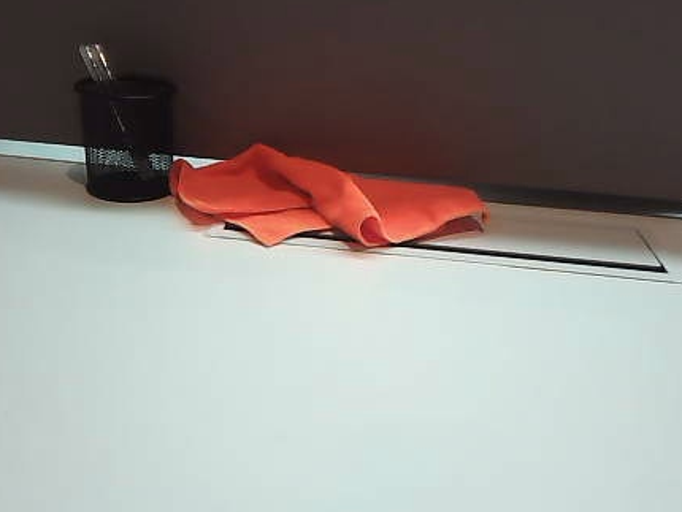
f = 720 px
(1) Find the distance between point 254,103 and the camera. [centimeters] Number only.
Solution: 70.2
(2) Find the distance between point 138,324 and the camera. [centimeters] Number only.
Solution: 47.1
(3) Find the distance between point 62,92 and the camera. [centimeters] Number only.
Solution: 71.9
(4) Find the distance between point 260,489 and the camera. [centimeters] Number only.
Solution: 34.0
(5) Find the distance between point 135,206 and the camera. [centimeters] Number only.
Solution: 65.9
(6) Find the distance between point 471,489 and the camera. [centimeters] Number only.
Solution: 35.0
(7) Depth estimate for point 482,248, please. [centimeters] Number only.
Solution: 62.4
